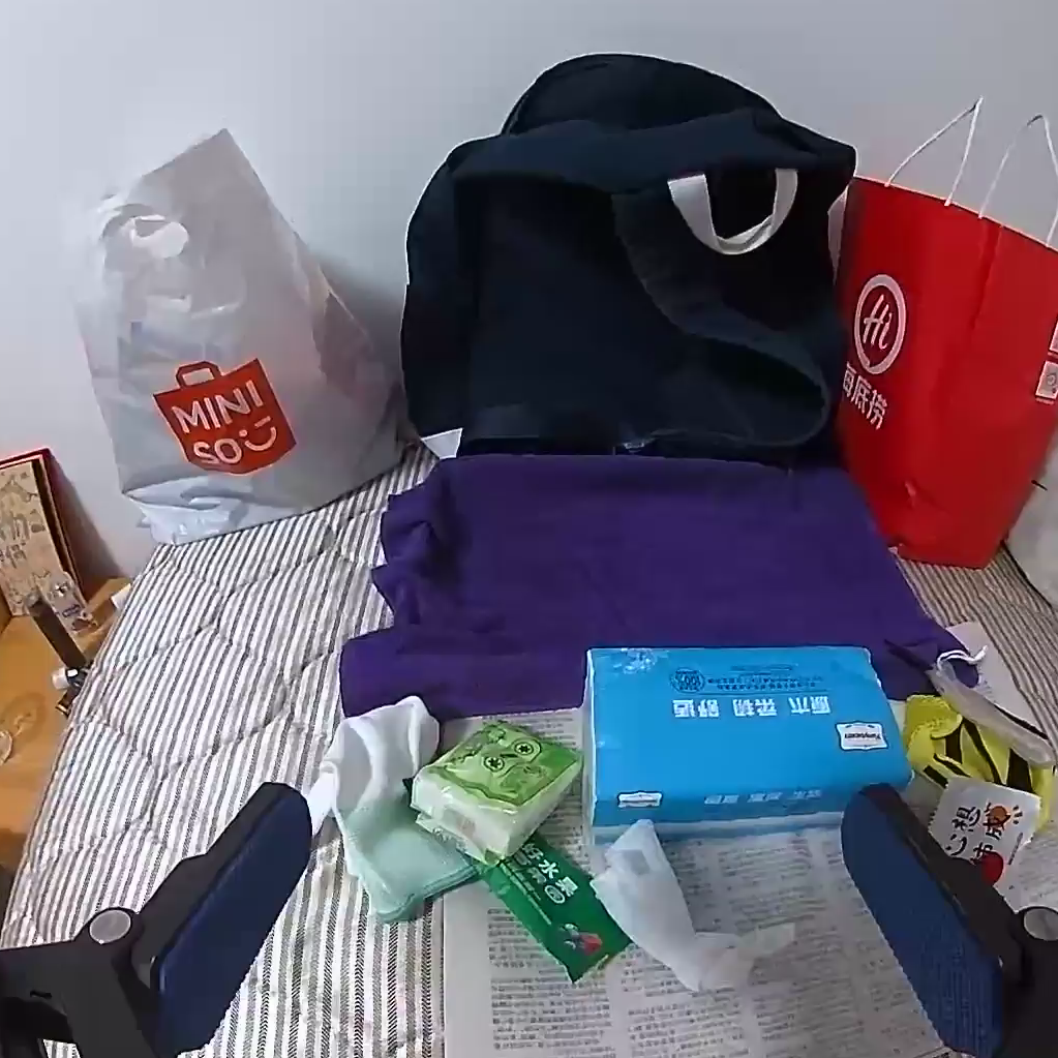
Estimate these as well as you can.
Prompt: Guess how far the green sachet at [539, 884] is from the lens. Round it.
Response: It's roughly 27 cm from the lens.

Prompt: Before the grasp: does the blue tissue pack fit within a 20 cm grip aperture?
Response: Yes.

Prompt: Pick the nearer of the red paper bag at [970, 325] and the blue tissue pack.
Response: The blue tissue pack, by the look of it.

